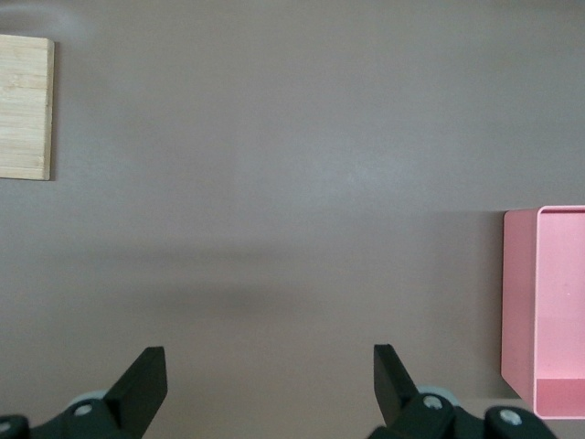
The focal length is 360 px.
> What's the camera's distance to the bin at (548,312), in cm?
62.2 centimetres.
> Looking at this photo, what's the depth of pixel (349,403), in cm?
63.7 centimetres.
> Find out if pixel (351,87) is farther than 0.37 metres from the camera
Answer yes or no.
Yes.
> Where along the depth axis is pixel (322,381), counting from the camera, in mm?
636 millimetres.
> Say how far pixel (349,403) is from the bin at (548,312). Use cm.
39.1 centimetres.
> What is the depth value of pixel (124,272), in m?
0.631 metres.
